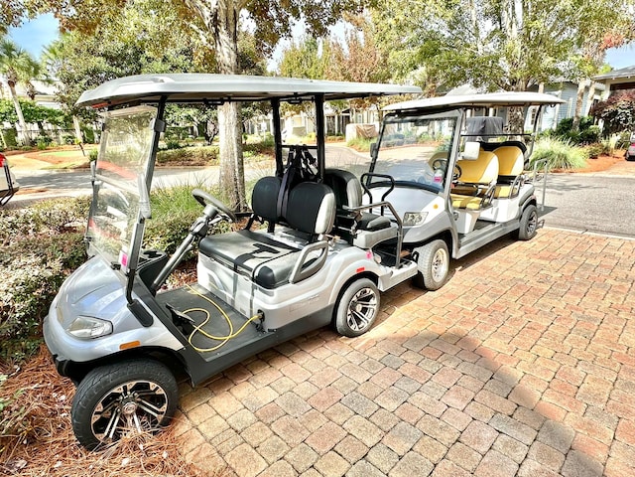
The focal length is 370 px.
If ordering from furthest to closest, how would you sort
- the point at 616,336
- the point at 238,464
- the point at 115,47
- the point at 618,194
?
the point at 115,47
the point at 618,194
the point at 616,336
the point at 238,464

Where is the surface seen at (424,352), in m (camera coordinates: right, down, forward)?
(0.84, 0.89, 2.91)

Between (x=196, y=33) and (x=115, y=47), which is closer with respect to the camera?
(x=196, y=33)

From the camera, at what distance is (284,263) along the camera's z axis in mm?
2646

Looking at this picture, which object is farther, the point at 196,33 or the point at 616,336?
the point at 196,33

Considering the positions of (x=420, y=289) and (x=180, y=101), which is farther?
(x=420, y=289)

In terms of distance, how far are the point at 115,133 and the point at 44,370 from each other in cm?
175

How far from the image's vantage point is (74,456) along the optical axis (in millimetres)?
1999

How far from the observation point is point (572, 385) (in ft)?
8.22

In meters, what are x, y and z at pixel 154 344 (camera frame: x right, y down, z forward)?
(-0.90, 0.58, 2.05)

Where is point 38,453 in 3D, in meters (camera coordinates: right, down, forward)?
(-1.52, 1.17, 2.02)

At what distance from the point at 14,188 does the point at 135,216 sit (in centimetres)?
733

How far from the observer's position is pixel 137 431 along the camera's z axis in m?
2.10

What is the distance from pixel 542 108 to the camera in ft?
17.7

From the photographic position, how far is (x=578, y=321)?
3277 millimetres

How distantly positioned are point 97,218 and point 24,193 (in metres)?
10.3

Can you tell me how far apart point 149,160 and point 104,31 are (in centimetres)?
665

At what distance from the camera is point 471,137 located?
5.38 m

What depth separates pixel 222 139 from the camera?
5527 mm

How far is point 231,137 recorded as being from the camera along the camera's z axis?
18.0 feet

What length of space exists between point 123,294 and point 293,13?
6.20 m

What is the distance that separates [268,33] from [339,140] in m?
20.3

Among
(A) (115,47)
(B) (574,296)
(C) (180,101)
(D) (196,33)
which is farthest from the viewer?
(A) (115,47)
